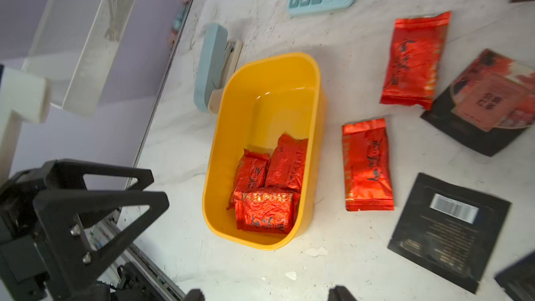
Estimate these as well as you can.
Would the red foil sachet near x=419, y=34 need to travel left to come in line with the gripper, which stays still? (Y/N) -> Y
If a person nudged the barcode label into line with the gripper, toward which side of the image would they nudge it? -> left
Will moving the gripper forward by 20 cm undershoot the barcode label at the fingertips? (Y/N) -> N
